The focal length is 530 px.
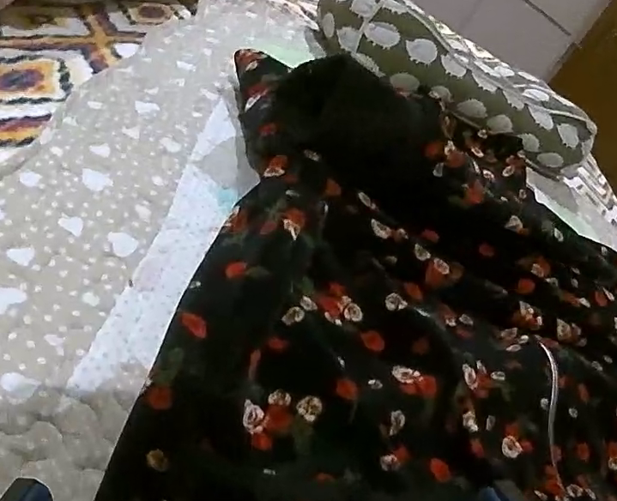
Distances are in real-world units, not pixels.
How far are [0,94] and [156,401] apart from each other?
0.829 ft

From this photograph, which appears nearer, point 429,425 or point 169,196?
point 429,425

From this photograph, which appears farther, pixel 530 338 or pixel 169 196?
pixel 530 338

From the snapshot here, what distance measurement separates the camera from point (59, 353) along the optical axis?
19.0cm

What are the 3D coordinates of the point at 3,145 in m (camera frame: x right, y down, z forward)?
(-0.173, -0.067, 0.265)

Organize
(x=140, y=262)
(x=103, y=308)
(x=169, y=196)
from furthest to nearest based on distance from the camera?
(x=169, y=196) → (x=140, y=262) → (x=103, y=308)

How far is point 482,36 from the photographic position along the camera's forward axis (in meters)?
2.119

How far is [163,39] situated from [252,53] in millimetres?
98

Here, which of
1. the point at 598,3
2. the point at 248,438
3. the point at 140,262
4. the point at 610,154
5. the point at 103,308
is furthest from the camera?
the point at 610,154

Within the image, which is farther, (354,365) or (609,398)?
(609,398)

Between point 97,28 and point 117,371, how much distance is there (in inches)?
14.60

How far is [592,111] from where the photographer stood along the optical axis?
2.764 metres

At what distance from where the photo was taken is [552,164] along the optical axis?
2.347 feet

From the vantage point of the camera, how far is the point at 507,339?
32.8cm

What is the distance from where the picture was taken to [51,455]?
158 millimetres

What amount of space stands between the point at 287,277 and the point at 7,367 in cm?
12.8

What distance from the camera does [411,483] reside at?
20.2 cm

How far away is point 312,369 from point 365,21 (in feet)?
1.591

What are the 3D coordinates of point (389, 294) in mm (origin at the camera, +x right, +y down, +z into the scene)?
(45, 24, 290)

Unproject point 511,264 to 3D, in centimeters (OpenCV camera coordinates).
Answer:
(14.6, 0.7, 36.2)

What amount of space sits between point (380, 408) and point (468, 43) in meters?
1.385

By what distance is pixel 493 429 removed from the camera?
0.881 ft

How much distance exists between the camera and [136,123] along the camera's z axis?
0.326 meters
